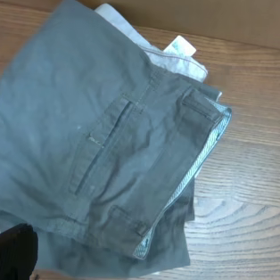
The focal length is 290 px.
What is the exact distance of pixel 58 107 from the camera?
1.121 feet

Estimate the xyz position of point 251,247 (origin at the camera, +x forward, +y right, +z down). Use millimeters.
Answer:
(380, 152, 147)

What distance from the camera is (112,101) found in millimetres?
341

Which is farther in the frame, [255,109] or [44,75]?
[255,109]

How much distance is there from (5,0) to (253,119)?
16.35 inches

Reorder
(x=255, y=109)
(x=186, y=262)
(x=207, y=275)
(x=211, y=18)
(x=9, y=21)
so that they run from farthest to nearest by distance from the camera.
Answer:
(x=9, y=21), (x=255, y=109), (x=211, y=18), (x=207, y=275), (x=186, y=262)

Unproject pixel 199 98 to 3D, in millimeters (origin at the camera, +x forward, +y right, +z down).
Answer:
(317, 67, -46)

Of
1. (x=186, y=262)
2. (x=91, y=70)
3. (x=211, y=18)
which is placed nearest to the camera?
(x=186, y=262)

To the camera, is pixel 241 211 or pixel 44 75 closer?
pixel 44 75

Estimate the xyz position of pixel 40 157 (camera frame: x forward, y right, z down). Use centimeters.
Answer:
(33.5, -10.8, 1.9)

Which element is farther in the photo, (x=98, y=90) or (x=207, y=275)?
(x=207, y=275)

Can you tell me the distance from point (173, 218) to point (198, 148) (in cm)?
8.2

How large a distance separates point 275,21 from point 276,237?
0.986 ft

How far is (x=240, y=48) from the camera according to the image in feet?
1.478

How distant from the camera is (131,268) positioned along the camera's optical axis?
1.064 feet

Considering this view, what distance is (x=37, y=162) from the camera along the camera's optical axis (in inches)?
13.14

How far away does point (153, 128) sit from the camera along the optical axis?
33.4cm

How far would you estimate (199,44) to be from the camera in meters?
0.452

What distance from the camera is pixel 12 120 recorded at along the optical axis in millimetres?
330

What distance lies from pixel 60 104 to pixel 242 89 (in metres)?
0.268

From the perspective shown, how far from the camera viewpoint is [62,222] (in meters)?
0.337

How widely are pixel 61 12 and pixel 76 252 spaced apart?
0.900ft

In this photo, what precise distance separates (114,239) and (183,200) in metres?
0.085
